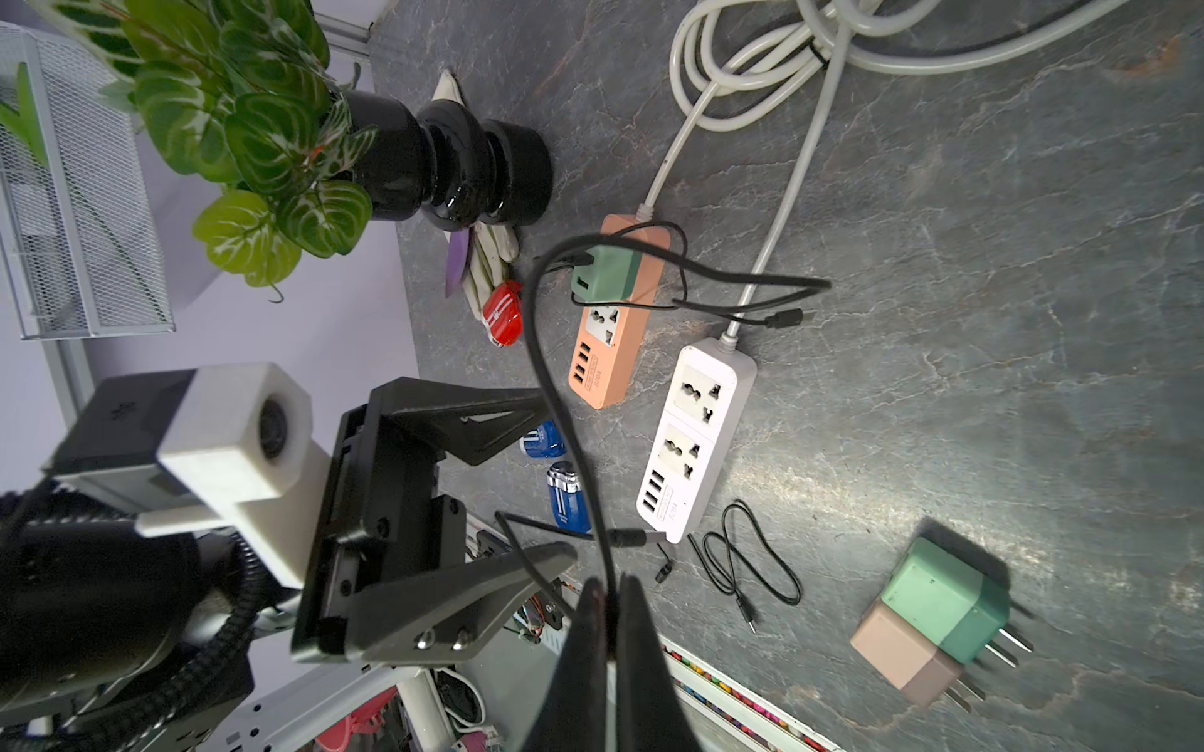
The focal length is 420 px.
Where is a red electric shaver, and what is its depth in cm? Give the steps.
Pixel: (506, 313)
Edge pixels: (502, 284), (504, 346)
Apparent span = √((504 − 502)² + (346 − 284)²) = 62 px
True span ≈ 6.6 cm
Distance = focal length × true span / apparent span = 420 × 6.6 / 62 = 44.7 cm
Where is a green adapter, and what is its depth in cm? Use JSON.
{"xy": [606, 273], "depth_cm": 30.2}
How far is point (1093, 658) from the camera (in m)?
0.214
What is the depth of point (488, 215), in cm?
41.1
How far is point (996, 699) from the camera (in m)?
0.245
